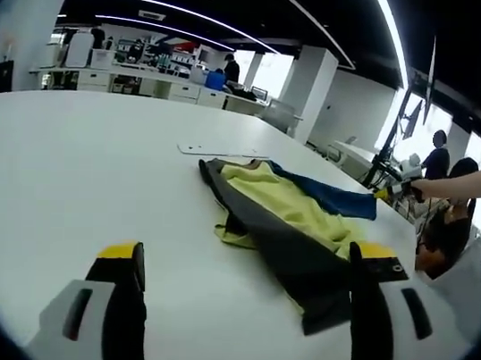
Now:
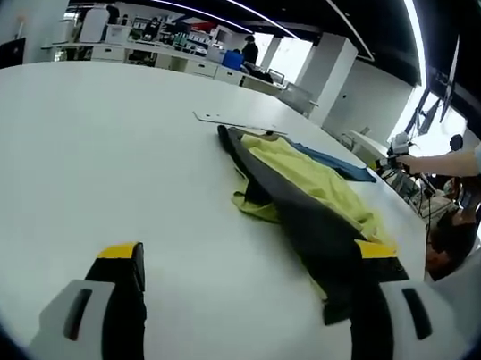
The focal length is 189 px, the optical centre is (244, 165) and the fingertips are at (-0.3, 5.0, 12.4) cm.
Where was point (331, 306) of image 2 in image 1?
[308, 319]
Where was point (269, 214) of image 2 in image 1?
[248, 243]
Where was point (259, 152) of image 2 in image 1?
[239, 182]
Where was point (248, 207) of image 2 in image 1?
[229, 238]
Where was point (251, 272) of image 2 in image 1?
[233, 294]
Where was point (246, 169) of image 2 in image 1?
[225, 202]
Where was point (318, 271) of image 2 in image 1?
[295, 289]
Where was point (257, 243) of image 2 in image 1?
[238, 269]
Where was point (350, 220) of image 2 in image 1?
[325, 241]
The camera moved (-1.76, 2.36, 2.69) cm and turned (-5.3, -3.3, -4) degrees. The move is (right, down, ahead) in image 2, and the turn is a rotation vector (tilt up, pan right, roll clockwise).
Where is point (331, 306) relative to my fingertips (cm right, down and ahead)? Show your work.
Match in image 1: (308, 319)
Lens distortion: too large to triangulate
Depth by eye ≈ 13.5 cm
Right of the camera ≈ 8.8 cm
Down from the camera ≈ 14.2 cm
Offset = (right, down, depth) - fingertips = (8.8, 14.2, 13.5) - (-0.3, 5.0, 12.4) = (9.1, 9.2, 1.1) cm
Between the fingers? no
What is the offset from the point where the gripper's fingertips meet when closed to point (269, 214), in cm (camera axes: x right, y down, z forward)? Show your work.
Match in image 1: (248, 243)
Lens distortion: too large to triangulate
Depth by eye ≈ 22.1 cm
Right of the camera ≈ 3.0 cm
Down from the camera ≈ 5.9 cm
Offset = (right, down, depth) - fingertips = (3.0, 5.9, 22.1) - (-0.3, 5.0, 12.4) = (3.3, 0.9, 9.7) cm
Between the fingers? no
